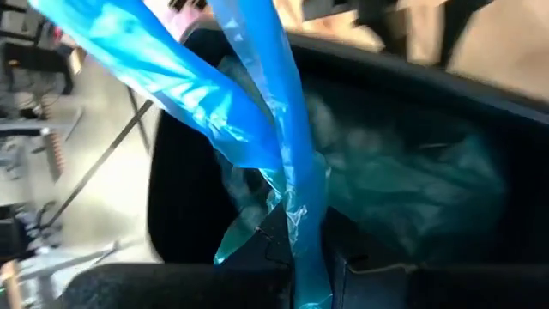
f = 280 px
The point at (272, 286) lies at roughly 35 mm from the camera.
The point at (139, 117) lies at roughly 2420 mm from the camera.
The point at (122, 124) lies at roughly 2617 mm from the camera.
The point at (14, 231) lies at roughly 3117 mm from the camera.
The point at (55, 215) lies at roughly 3831 mm from the camera.
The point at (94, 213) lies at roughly 3137 mm from the camera.
